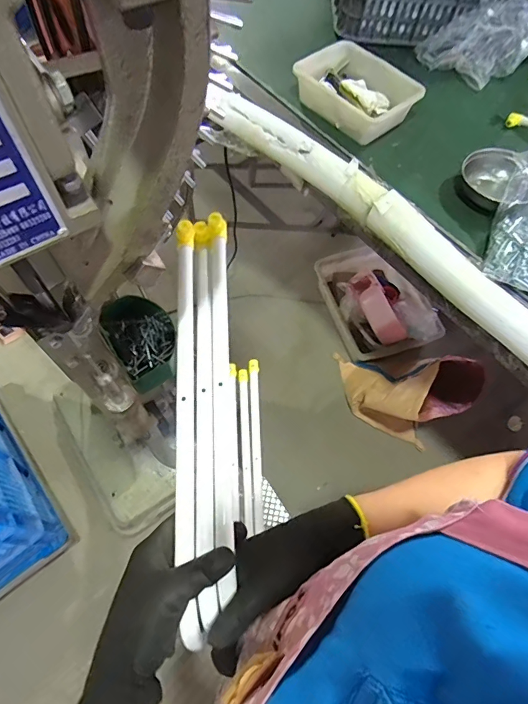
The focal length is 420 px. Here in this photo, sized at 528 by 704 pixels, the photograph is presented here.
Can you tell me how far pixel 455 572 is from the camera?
8.21 inches

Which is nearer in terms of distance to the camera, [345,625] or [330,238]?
[345,625]

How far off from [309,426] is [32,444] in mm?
938

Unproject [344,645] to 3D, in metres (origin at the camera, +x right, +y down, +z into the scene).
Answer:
(0.039, 0.144, 0.205)

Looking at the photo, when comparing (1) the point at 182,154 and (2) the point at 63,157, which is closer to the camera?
(2) the point at 63,157

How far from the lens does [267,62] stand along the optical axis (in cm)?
94.8

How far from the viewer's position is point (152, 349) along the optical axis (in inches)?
26.75

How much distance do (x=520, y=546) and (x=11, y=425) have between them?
1.561 meters

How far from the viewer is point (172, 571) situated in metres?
0.342

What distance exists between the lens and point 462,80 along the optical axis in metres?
1.020

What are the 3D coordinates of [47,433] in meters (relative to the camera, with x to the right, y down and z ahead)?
(-0.740, 0.277, 1.431)

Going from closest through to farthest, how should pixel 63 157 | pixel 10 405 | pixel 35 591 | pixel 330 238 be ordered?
pixel 63 157 → pixel 35 591 → pixel 10 405 → pixel 330 238

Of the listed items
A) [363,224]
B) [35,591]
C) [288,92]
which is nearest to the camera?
[363,224]

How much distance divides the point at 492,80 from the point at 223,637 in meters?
1.300

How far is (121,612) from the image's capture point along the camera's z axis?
1.064ft

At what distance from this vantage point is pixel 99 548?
1.267 m

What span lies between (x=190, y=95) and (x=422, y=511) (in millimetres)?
354

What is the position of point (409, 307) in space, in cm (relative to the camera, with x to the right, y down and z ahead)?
(56.3, -17.3, 162.6)

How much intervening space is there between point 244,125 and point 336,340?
3.149 feet

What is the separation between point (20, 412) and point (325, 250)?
135.8 cm

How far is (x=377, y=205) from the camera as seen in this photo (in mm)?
793

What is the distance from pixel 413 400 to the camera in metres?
1.236

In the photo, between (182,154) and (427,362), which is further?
(427,362)
